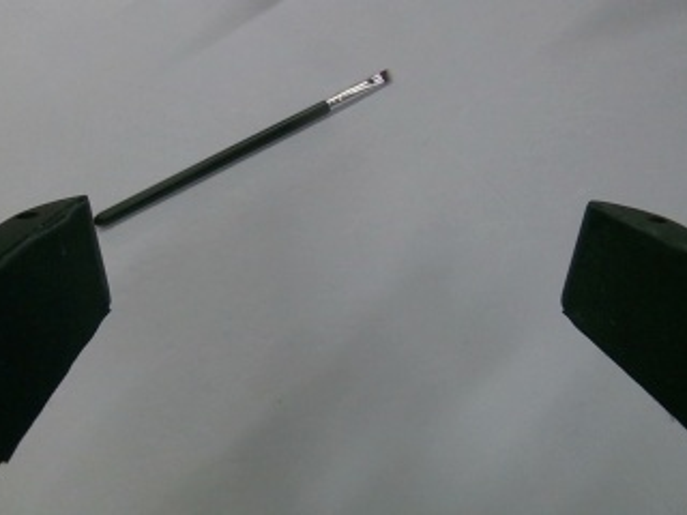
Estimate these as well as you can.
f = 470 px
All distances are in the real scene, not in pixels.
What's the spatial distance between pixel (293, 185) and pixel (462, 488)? 127 mm or so.
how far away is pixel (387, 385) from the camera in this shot Close to 157 mm.
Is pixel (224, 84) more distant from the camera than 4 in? yep
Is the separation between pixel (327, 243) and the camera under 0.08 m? nope
